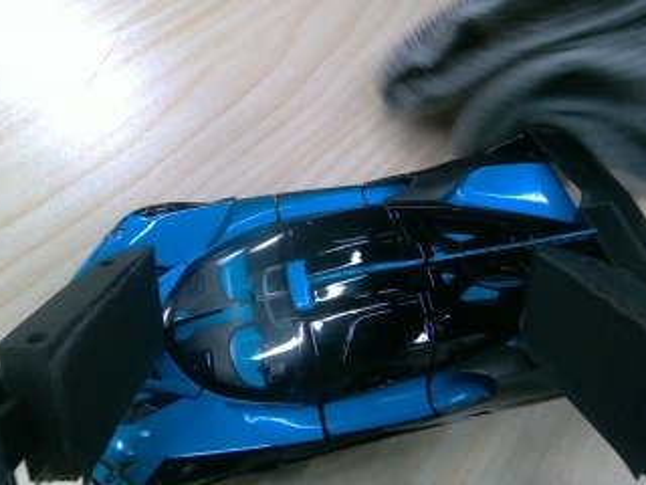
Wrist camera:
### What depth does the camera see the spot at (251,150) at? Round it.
15cm.

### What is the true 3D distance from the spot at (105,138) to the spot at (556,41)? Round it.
14cm.

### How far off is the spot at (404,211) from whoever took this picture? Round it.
11cm.

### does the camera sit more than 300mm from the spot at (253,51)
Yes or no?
No.

